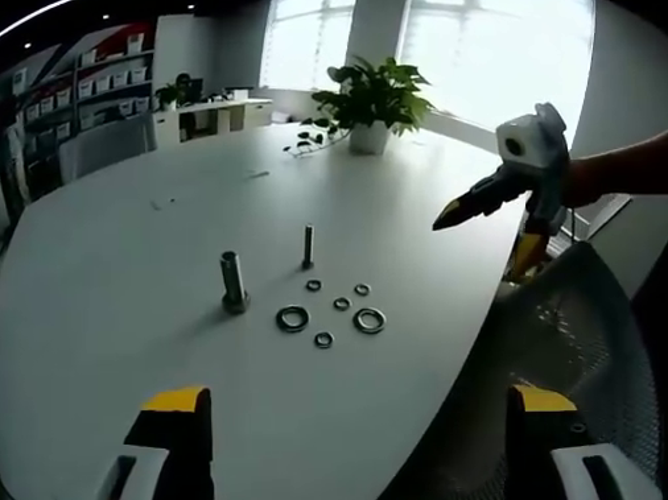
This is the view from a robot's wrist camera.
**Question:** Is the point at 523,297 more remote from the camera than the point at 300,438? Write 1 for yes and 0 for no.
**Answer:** 1

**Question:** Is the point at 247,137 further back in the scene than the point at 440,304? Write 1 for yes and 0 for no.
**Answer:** 1

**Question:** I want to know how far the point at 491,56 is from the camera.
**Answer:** 157.6cm

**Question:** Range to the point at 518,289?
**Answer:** 30.9cm

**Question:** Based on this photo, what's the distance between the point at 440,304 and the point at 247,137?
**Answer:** 100.0cm

